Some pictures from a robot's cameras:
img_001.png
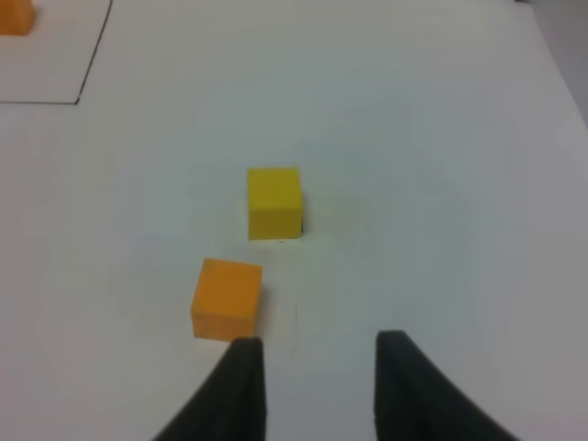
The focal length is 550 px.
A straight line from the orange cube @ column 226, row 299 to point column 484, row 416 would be 279mm long.
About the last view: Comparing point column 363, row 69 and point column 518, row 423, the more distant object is point column 363, row 69.
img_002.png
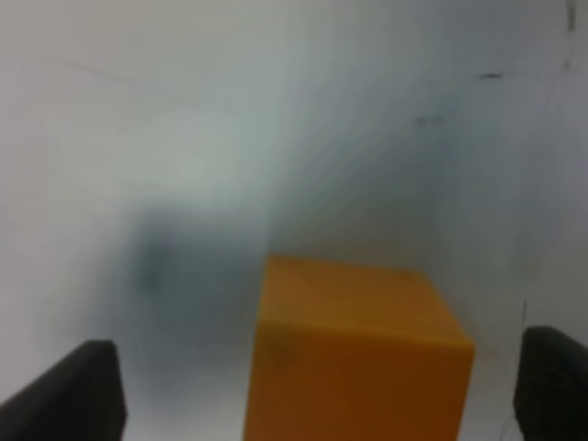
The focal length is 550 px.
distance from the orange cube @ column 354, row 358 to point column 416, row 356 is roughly 10mm
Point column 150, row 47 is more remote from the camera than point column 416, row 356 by 25mm.
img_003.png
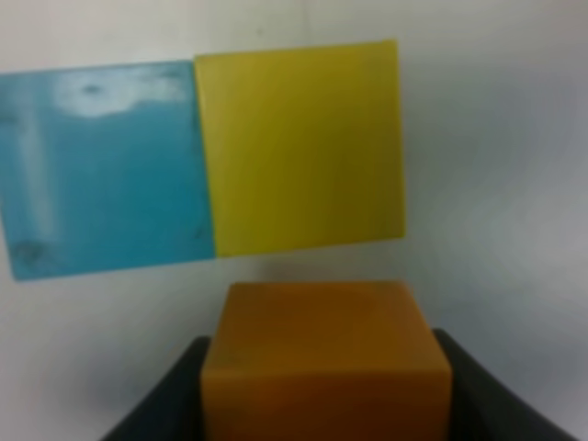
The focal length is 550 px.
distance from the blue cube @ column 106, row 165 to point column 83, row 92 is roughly 17mm
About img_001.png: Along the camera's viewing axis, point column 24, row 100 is 516mm out.
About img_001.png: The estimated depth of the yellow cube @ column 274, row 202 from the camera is 402mm.
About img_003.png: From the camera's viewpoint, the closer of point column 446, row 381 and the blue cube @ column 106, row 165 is point column 446, row 381.
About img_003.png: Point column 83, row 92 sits 127mm from the camera.
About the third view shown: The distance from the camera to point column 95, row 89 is 127mm.
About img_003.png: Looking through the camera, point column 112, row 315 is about 153mm away.
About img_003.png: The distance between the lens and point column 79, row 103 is 127mm.
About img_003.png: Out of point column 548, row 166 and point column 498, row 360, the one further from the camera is point column 548, row 166.
